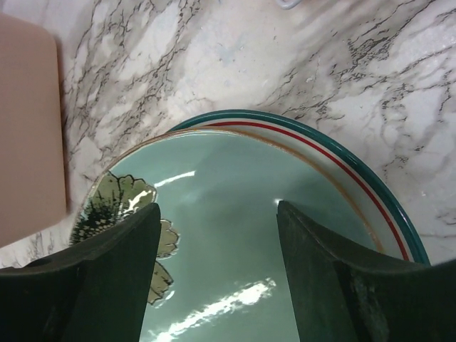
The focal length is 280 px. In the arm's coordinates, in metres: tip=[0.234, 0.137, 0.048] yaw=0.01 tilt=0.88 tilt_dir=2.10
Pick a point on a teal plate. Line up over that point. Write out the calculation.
Teal plate: at (217, 182)
Spot straight below the gripper: (234, 202)
Offset right in the image ≈ -0.009 m
Offset up in the image ≈ 0.012 m
Image right, in the arm's axes = (cos(yaw), sin(yaw)) = (cos(0.01), sin(0.01)) = (1.000, 0.010)
Image up, in the arm's axes = (-sin(yaw), cos(yaw)) = (-0.010, 1.000)
Move = offset right · image right + offset up · image up = -0.009 · (1.000, 0.010) + 0.012 · (-0.010, 1.000) = (-0.009, 0.012) m
Target = tip + move = (0.234, 0.137) + (-0.009, 0.012) = (0.225, 0.149) m
Length of the move = √((-0.009)² + 0.012²) = 0.015 m
Already lined up (within 0.02 m)? 0.015 < 0.02, so yes
